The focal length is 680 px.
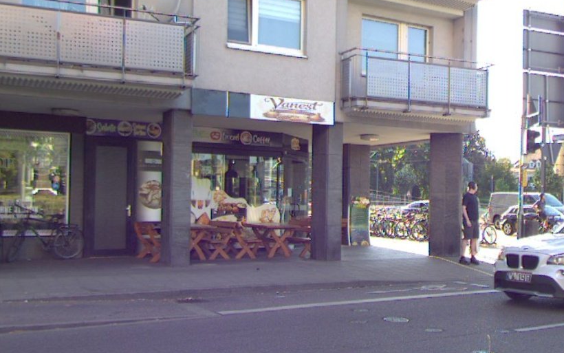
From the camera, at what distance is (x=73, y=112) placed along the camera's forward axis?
16.0m

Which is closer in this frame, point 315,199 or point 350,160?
point 315,199

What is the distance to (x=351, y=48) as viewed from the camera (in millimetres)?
16288

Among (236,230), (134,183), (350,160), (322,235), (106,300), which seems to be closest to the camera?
(106,300)

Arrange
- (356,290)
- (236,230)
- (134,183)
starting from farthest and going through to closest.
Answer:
1. (236,230)
2. (134,183)
3. (356,290)

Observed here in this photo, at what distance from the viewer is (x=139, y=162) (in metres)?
16.6

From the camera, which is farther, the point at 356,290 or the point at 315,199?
the point at 315,199

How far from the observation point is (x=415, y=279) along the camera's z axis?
500 inches

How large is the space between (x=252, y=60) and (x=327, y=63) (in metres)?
1.81

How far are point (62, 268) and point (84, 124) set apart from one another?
13.8 ft

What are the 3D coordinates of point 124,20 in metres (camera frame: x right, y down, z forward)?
(-2.77, -2.69, 12.67)

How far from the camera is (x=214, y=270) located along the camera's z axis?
12.7m

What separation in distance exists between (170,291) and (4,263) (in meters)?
4.33

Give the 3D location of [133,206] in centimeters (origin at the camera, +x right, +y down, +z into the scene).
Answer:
(-343, 67, 1651)

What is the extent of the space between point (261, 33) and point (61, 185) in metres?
5.52

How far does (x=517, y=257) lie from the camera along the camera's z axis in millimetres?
10241

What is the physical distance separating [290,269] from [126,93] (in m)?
4.57

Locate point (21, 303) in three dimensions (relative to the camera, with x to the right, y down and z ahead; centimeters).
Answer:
(-349, 166, 968)

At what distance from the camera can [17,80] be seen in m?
12.8

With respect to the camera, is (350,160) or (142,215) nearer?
(142,215)

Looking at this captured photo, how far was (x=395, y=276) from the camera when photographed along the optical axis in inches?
507

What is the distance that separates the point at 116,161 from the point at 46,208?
181 centimetres

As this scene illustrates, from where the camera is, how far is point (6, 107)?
15.4m
